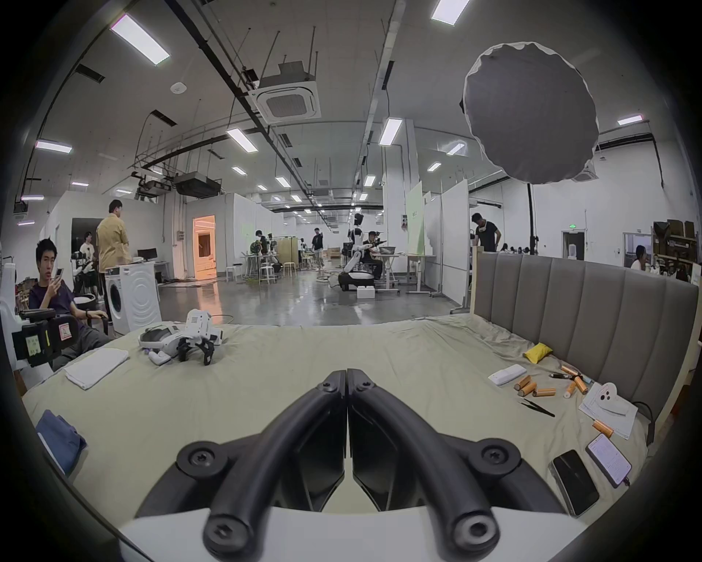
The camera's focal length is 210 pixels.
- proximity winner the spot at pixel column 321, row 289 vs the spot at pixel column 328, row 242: The spot at pixel column 321, row 289
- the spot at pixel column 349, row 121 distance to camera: 16 ft
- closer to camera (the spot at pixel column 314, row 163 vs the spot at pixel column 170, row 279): The spot at pixel column 170, row 279
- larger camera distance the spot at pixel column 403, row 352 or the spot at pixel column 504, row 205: The spot at pixel column 504, row 205
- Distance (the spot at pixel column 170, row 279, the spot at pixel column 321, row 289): 18 ft
